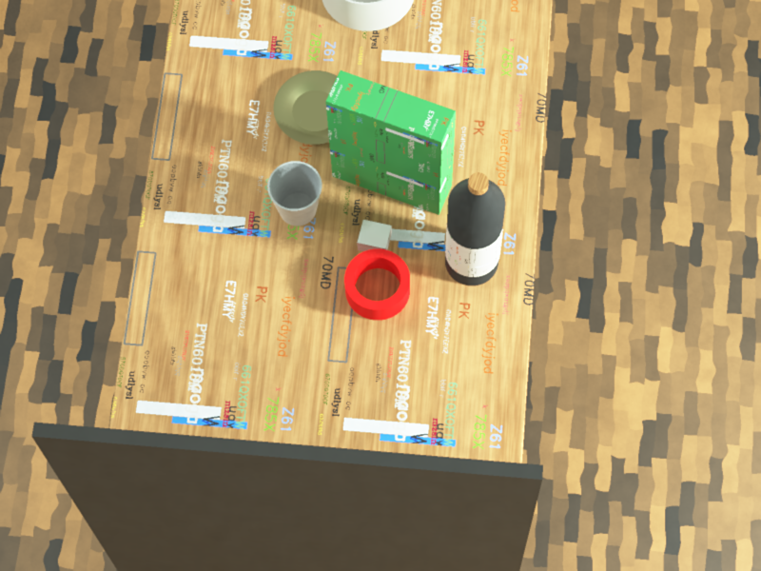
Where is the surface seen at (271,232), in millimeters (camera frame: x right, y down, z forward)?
(-180, -87, 3079)

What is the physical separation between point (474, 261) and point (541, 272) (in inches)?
38.75

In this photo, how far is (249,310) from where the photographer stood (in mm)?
3028

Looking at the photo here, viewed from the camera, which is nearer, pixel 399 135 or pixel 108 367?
pixel 399 135

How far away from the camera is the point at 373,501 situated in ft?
8.577

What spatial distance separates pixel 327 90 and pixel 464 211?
0.474 meters

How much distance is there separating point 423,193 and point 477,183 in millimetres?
275

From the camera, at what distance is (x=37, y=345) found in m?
3.860

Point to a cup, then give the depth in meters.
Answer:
(295,191), 3.097 meters

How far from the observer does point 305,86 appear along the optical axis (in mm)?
3168

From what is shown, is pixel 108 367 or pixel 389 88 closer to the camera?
pixel 389 88

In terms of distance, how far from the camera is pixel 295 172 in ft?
10.002

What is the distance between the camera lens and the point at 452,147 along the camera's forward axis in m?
2.956

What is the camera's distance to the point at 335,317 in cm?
302.2

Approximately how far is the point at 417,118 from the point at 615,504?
1190 mm

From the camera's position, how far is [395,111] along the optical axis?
9.353 ft

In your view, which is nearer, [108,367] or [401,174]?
[401,174]

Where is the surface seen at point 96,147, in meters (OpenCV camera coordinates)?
(-0.615, -0.300, 4.027)

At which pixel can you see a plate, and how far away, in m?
(304, 107), 3.159 m
